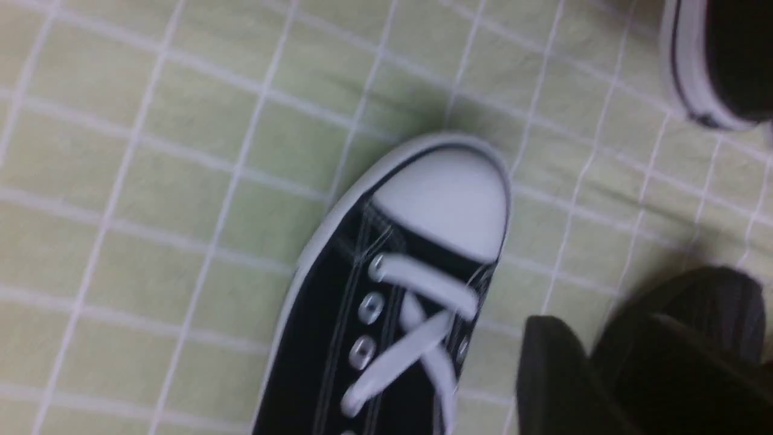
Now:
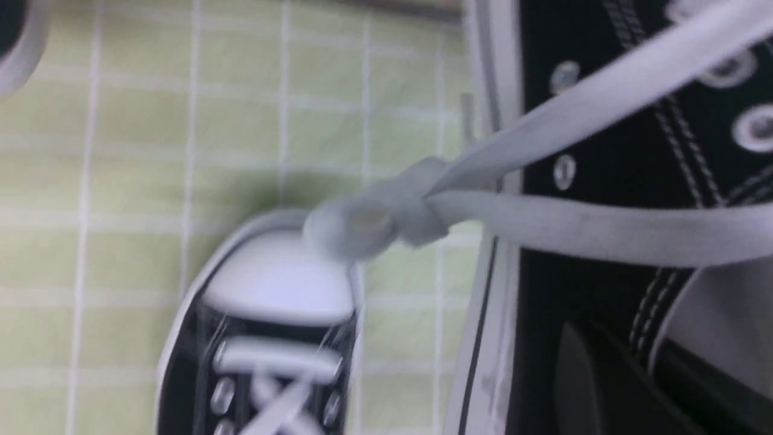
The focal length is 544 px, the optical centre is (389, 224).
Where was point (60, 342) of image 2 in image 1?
[213, 204]
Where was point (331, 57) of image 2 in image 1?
out of view
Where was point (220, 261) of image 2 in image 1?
[397, 165]
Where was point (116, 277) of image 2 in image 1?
[278, 157]
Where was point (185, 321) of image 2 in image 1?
[349, 215]
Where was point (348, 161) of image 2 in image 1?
[512, 104]
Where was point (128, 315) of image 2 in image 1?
[280, 196]
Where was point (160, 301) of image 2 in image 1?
[312, 192]
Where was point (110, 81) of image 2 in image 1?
out of view
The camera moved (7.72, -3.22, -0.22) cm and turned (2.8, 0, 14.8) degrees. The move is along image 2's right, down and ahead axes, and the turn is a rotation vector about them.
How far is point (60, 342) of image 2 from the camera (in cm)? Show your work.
Match in image 1: (213, 204)
Lens distortion: small
Without the rotation = (213, 204) rotated by (-2.8, 0, -14.8) degrees = (217, 276)
Parallax in x = 217 - 60 = 157 px
Pixels from centre = 217 - 389 = -172 px
Depth = (focal length * move right - pixels from centre * move ahead) / parallax = (544 * 7.72 - (-172) * (-0.22)) / 157 = (4199.68 - 37.84) / 157 = 4161.84 / 157 = 26.5 cm
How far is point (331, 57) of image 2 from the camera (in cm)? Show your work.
Match in image 1: out of view, so can't triangulate
Depth ~ 32.5 cm
